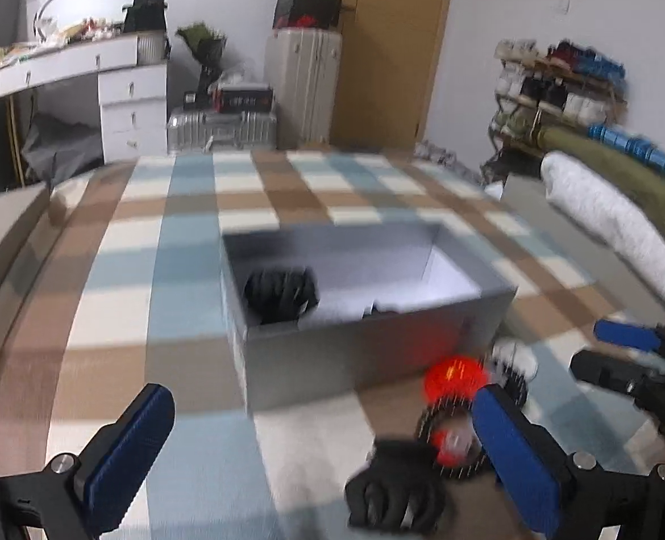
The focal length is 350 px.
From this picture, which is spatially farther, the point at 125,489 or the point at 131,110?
the point at 131,110

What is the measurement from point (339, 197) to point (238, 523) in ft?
1.307

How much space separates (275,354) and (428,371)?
0.389ft

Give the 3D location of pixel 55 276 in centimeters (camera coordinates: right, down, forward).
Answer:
(-25.0, 0.2, 24.5)

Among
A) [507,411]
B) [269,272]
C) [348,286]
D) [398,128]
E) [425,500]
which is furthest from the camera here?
[398,128]

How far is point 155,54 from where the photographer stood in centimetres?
124.7

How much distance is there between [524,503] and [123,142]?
72.23 inches

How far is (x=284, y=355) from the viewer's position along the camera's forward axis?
0.160 meters

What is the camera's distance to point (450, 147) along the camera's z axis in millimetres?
2197

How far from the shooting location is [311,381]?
0.592 feet

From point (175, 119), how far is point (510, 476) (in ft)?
5.068

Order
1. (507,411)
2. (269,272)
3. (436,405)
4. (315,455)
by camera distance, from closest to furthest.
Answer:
(507,411) < (315,455) < (436,405) < (269,272)

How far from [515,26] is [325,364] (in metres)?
2.215

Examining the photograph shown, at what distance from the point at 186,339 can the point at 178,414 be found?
0.060 metres

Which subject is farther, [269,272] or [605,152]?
[605,152]

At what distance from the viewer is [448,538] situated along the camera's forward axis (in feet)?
0.433

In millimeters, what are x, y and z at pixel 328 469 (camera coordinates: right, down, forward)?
(-2, 104, 162)

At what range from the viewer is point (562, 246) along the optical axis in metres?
0.461

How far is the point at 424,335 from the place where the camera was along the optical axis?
19.8 cm

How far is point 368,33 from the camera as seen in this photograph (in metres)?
1.886

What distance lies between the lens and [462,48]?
1894mm

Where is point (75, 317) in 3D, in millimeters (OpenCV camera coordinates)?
(-196, 34, 213)

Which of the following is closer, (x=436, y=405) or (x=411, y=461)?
(x=411, y=461)
